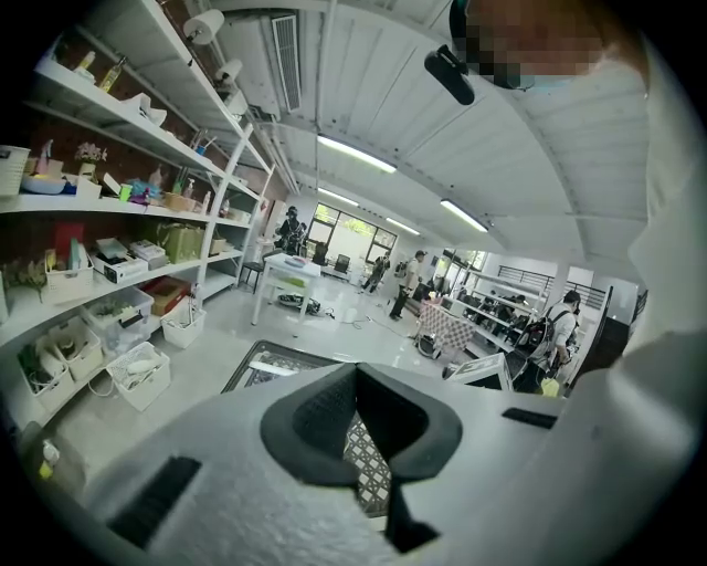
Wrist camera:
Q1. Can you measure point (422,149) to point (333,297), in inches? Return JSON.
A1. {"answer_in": 129.6}

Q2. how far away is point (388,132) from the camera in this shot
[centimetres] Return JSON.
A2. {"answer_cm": 183.7}

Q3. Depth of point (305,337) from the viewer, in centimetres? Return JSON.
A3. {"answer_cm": 194.6}

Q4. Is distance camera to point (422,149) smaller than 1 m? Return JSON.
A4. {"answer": false}

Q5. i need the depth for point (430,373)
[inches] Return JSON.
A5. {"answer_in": 82.1}

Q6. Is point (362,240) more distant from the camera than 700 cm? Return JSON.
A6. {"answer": false}

